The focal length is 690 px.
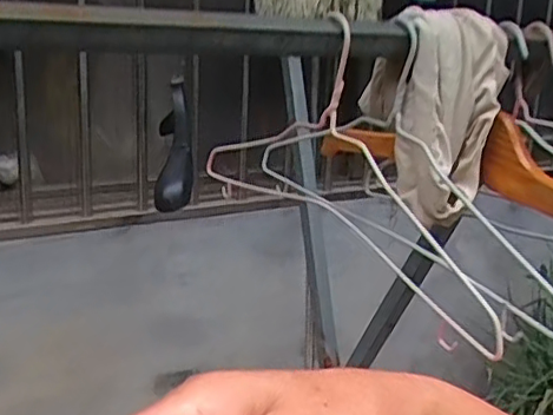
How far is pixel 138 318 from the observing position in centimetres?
140.3

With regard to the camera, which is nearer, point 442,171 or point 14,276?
point 442,171

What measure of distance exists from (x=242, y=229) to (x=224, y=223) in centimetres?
4.4

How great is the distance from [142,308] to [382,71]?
88.6 centimetres

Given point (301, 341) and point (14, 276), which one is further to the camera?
point (301, 341)

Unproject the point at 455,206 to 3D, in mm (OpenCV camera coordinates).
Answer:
(170, -1, 650)

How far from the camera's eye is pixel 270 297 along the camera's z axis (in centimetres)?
158.2

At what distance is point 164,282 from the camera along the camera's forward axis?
54.48 inches

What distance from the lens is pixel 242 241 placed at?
154.4 centimetres

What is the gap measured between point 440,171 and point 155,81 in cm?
79.9

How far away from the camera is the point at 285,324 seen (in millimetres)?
1600

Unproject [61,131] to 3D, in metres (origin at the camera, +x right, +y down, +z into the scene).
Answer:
(-0.403, -0.143, 1.287)

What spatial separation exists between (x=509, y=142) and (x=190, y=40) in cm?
33.8

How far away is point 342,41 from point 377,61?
3.28 inches

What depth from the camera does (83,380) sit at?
1.41 meters

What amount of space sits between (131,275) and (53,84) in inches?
15.42

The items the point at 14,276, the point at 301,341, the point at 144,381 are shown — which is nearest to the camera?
the point at 14,276

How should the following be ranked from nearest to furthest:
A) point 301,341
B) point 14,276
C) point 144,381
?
1. point 14,276
2. point 144,381
3. point 301,341

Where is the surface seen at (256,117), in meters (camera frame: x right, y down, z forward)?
(-0.044, -0.196, 1.491)

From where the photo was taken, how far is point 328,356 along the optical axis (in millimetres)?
1089

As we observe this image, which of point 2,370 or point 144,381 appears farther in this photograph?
point 144,381

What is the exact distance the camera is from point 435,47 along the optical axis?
63.4 centimetres

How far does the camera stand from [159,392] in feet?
4.88
